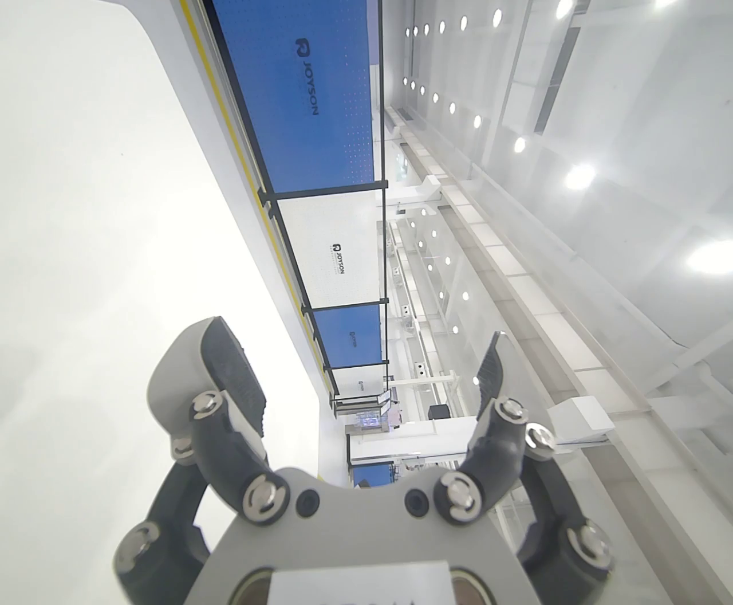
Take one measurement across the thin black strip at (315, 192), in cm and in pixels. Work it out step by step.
Actual size: about 85.9 cm
Edges: (266, 198), (387, 184)
Apparent size = sqrt((387 - 266)^2 + (198 - 184)^2) = 122 px
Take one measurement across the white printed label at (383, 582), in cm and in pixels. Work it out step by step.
Actual size: about 3.4 cm
Edges: (271, 582), (450, 582)
Apparent size = 450 - 271 = 179 px
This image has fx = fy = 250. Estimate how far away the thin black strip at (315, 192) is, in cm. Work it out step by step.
Depth = focal length * actual size / apparent size = 250 * 85.9 / 122 = 176.0 cm
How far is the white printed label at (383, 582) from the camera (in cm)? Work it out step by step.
Depth = focal length * actual size / apparent size = 250 * 3.4 / 179 = 4.7 cm
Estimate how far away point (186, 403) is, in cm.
8.2
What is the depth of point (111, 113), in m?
0.210
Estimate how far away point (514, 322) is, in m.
3.958
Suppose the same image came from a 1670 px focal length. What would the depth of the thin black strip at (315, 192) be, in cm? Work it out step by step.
Depth = focal length * actual size / apparent size = 1670 * 85.9 / 122 = 1175.8 cm
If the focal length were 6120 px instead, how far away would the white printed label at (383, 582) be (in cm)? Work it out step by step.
Depth = focal length * actual size / apparent size = 6120 * 3.4 / 179 = 116.2 cm
